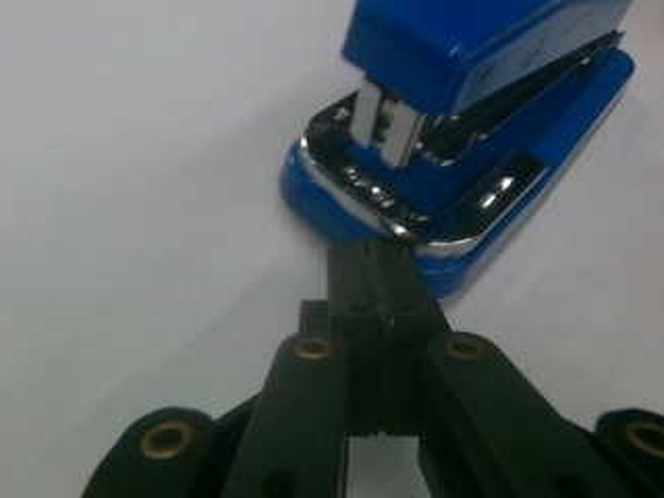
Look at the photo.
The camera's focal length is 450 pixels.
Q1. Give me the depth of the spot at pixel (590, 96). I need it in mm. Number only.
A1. 144

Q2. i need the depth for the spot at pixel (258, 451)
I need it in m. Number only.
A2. 0.050

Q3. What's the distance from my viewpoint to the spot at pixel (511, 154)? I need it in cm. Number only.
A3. 12.1

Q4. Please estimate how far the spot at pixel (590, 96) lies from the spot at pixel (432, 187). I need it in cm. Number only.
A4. 7.5

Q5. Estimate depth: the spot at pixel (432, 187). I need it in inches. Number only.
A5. 4.3

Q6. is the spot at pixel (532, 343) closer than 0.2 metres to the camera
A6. yes

